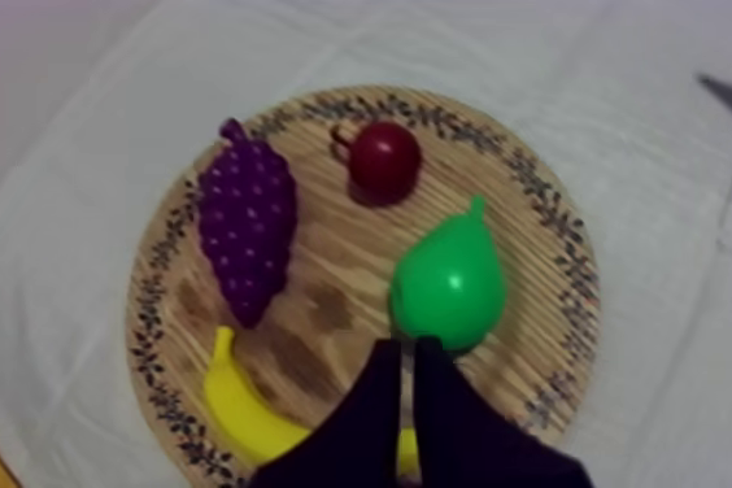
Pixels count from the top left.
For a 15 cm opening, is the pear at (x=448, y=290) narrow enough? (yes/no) yes
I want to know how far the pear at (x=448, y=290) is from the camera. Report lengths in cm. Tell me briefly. The pear at (x=448, y=290) is at a depth of 26.7 cm.
